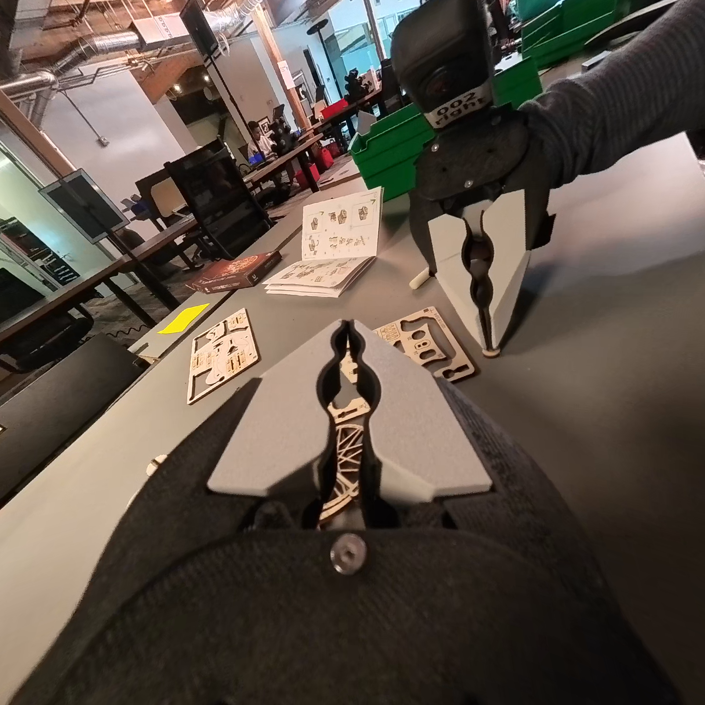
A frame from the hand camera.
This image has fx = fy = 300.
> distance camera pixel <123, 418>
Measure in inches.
14.3 in
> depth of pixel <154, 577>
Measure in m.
0.050 m
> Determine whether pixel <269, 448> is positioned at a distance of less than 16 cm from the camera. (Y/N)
Y
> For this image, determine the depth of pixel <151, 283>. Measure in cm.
220.9 cm
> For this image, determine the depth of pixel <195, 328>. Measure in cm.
50.7 cm
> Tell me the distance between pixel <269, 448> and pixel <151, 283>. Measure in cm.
265.5 cm
